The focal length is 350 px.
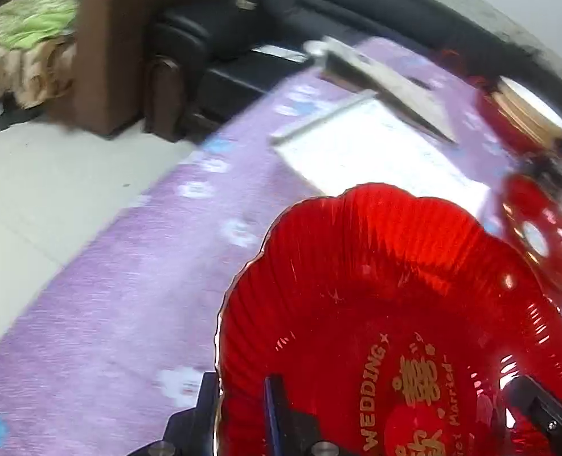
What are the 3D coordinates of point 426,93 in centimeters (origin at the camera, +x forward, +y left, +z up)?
(49.5, -23.1, 22.0)

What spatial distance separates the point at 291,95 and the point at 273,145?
0.11 metres

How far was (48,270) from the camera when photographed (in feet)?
3.04

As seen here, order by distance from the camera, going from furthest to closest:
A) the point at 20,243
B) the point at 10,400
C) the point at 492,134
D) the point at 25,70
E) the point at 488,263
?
1. the point at 25,70
2. the point at 20,243
3. the point at 492,134
4. the point at 488,263
5. the point at 10,400

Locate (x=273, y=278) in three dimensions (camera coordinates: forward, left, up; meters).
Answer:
(0.146, 0.003, -0.021)

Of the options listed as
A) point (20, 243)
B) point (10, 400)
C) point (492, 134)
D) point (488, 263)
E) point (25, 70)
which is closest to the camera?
point (10, 400)

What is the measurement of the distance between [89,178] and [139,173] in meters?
0.19

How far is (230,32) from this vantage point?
1153 millimetres

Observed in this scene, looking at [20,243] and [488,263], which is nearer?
[488,263]

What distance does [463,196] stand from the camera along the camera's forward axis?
1.081 feet

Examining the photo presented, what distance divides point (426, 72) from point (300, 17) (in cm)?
97.1

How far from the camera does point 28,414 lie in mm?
114

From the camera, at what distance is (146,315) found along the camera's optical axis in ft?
0.54

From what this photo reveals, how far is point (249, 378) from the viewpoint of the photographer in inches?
4.74

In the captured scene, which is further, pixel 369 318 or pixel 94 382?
pixel 369 318

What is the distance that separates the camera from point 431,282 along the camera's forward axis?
19.2cm

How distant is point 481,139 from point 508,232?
221 millimetres

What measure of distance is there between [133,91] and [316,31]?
2.581 feet

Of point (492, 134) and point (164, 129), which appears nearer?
point (492, 134)

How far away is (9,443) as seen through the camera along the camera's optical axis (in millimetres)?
101

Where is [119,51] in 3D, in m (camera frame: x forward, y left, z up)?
(1.056, 0.547, 0.666)

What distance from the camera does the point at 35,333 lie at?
141 millimetres

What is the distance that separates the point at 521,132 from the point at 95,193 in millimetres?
1263
